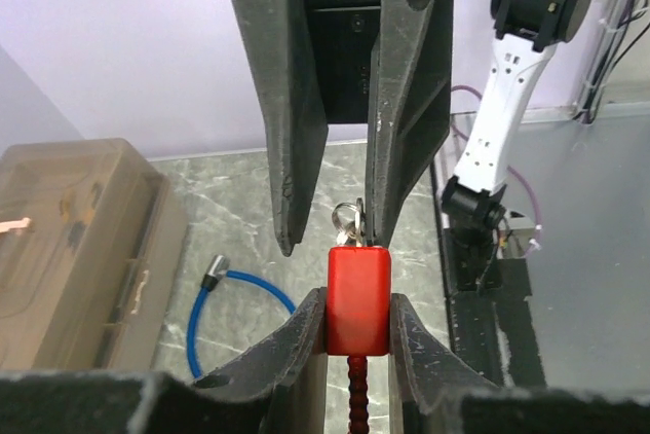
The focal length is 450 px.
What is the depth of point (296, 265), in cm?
74.3
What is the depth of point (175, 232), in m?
0.749
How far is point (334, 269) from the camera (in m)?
0.124
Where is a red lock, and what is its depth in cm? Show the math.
Position in the image: (357, 282)
Edge pixels: (356, 355), (360, 247)
Span in the image = √((360 − 356)² + (355 − 247)²) = 108 px
True span ≈ 2.9 cm
Depth = focal length × true span ÷ span in the image = 450 × 2.9 ÷ 108 = 12.1 cm
